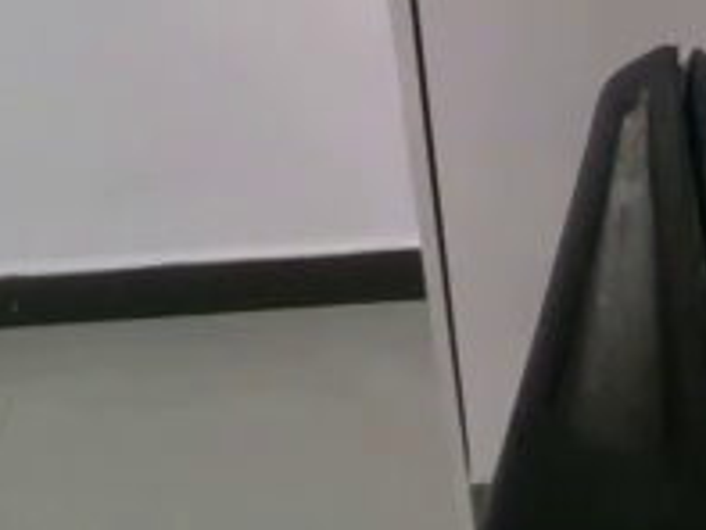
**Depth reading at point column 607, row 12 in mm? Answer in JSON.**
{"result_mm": 547}

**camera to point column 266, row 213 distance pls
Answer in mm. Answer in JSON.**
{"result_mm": 1148}

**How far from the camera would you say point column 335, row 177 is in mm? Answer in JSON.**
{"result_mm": 1108}

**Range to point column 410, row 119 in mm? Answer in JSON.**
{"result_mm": 597}

